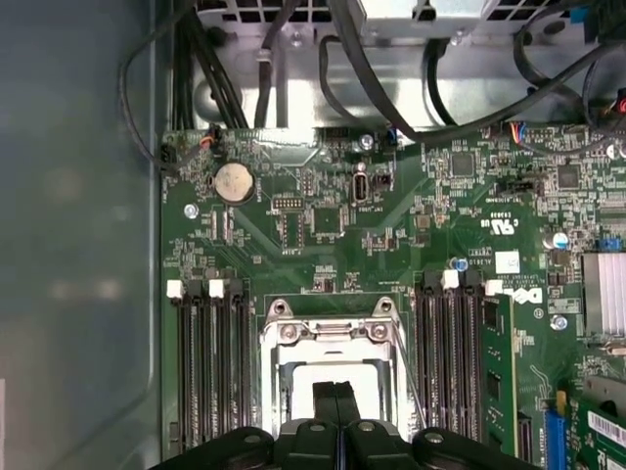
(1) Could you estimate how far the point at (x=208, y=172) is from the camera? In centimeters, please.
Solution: ~21 centimeters
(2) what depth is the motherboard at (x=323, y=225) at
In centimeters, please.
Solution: ~21 centimeters
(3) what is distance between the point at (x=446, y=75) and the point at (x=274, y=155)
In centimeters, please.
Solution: ~11 centimeters
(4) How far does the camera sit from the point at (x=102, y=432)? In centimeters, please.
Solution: ~15 centimeters
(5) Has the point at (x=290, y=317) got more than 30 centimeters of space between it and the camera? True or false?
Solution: false
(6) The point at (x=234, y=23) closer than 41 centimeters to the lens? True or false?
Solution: true
